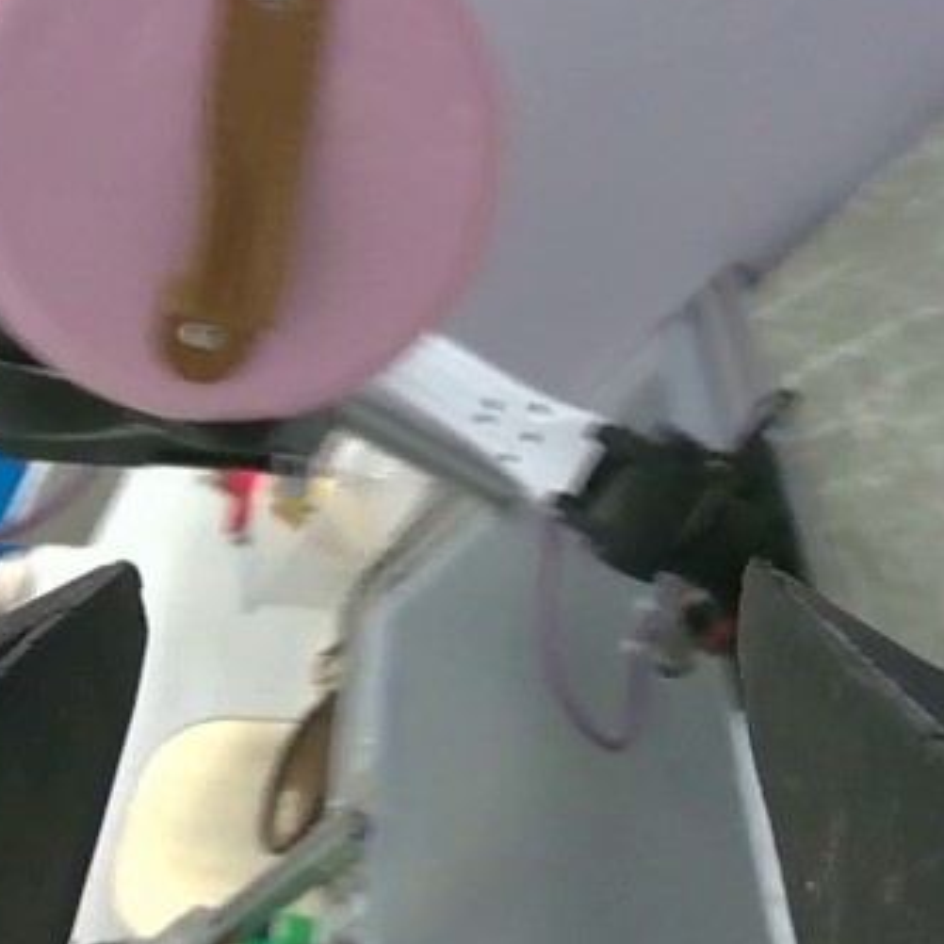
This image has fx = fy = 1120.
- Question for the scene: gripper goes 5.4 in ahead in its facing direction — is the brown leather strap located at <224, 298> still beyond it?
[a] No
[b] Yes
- [a]
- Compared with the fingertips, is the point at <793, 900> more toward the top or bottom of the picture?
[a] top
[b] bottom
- [b]
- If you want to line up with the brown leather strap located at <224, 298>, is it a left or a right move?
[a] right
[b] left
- [b]
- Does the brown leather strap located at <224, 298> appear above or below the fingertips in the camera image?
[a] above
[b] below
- [a]
